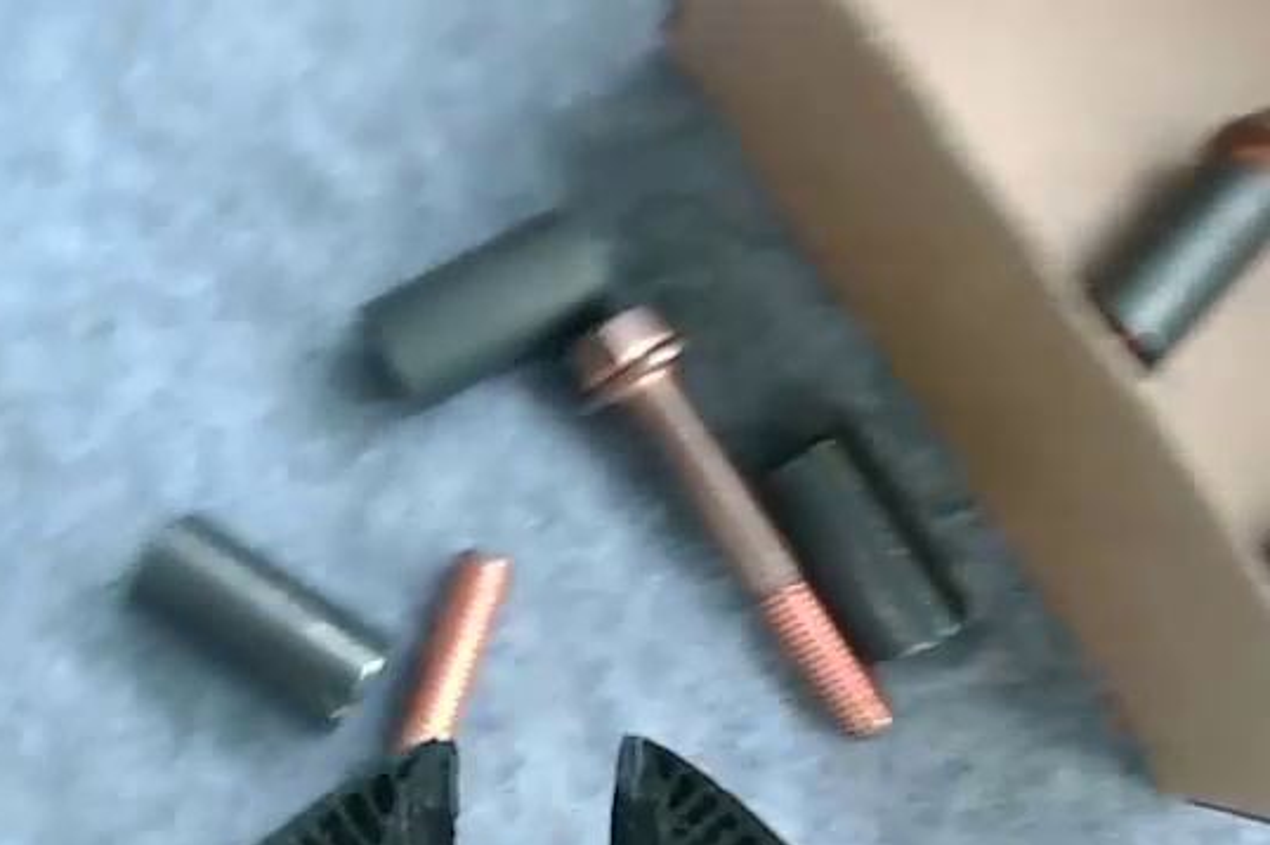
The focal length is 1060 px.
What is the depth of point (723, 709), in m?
0.169
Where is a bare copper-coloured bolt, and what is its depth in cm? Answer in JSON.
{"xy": [449, 645], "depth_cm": 15.7}
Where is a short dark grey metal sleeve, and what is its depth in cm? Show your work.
Pixel: (258, 619)
Edges: (144, 545), (362, 690)
Apparent size = sqrt((362 - 144)^2 + (690 - 545)^2) = 262 px
Real size: about 3.5 cm
Depth = focal length * real size / apparent size = 1060 * 3.5 / 262 = 14.2 cm
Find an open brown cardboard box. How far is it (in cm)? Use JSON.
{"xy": [940, 310], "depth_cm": 15.1}
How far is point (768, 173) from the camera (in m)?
0.169
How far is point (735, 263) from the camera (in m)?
0.173
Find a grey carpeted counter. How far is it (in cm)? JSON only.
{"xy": [46, 237], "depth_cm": 16.0}
